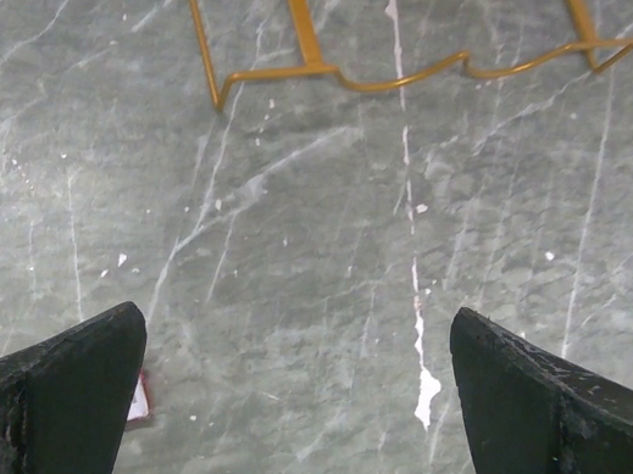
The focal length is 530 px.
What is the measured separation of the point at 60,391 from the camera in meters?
0.100

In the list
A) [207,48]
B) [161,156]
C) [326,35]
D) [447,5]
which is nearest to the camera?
[161,156]

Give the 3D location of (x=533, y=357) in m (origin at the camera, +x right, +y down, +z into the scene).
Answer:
(0.043, 0.024, 0.102)

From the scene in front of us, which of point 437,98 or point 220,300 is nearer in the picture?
point 220,300

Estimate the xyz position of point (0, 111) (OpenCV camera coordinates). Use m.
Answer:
(-0.186, -0.074, 0.310)

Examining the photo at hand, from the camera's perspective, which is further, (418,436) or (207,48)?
(207,48)

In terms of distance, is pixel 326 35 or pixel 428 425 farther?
pixel 326 35

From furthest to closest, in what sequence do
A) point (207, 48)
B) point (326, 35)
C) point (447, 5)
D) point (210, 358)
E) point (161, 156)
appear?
point (447, 5)
point (326, 35)
point (207, 48)
point (161, 156)
point (210, 358)

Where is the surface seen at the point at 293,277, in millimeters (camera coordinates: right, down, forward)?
(-15, 26, 338)

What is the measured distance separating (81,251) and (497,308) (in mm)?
279

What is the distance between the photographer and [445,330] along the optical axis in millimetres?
360

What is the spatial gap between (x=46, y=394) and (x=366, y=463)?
266 millimetres

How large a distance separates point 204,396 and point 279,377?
4.6cm

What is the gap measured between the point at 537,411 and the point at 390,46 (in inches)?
14.25

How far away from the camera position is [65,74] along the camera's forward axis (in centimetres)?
32.7

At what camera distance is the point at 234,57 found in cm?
36.4

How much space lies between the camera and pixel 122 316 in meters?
0.133

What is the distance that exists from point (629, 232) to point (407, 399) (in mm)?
246

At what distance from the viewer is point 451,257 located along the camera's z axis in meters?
0.376

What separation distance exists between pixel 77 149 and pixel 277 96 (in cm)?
13.4

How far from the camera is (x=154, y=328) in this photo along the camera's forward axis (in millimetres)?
306

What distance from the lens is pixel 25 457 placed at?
88 millimetres

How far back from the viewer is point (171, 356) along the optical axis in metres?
0.305
